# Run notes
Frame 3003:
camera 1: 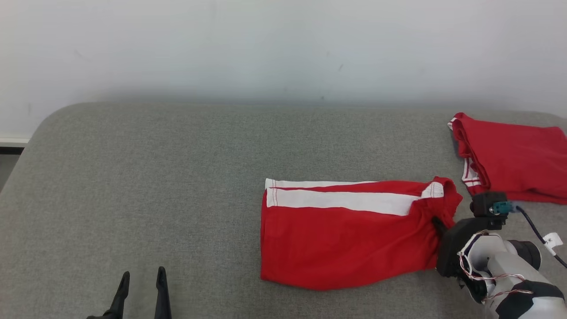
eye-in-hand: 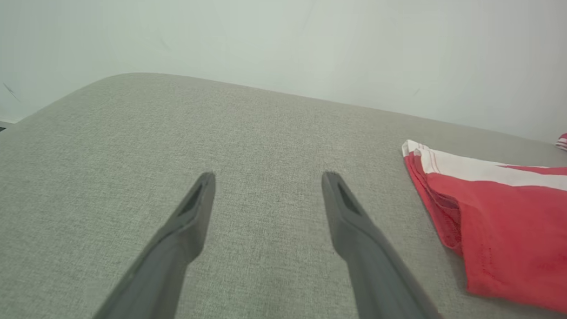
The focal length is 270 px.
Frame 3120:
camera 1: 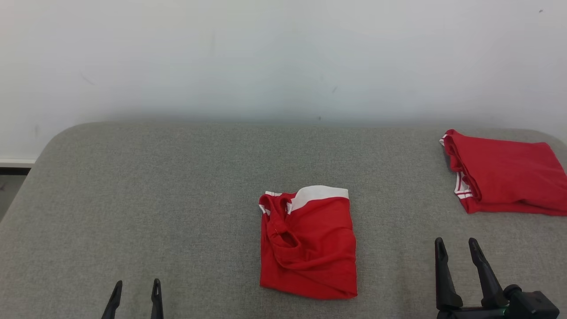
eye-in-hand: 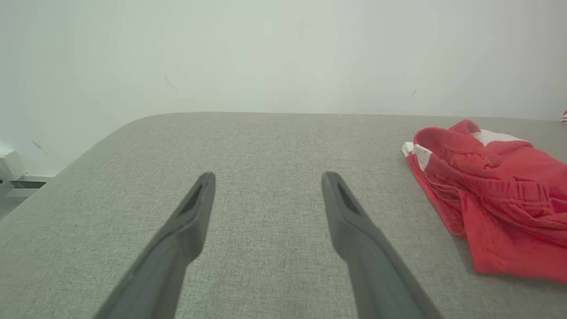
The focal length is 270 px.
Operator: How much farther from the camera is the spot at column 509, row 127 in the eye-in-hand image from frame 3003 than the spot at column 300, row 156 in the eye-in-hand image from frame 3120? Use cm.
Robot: 32.7 cm
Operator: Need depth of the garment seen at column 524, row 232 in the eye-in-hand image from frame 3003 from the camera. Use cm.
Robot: around 20.7 cm
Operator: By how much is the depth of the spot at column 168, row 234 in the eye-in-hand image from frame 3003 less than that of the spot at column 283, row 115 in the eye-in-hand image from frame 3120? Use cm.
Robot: 41.1 cm
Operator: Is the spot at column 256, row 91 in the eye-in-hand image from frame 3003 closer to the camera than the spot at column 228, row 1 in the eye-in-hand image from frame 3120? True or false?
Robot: true
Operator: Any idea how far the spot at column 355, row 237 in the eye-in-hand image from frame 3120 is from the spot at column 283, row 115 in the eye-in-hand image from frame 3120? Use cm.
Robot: around 42.0 cm
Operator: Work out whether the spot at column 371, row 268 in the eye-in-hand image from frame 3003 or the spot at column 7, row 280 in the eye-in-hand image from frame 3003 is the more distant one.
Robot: the spot at column 7, row 280 in the eye-in-hand image from frame 3003
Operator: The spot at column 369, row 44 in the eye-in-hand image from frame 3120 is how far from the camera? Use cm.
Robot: around 61.6 cm
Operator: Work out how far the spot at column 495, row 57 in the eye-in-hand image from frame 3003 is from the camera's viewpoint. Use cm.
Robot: around 59.2 cm
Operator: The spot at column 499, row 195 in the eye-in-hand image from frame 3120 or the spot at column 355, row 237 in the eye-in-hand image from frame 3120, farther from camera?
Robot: the spot at column 499, row 195 in the eye-in-hand image from frame 3120
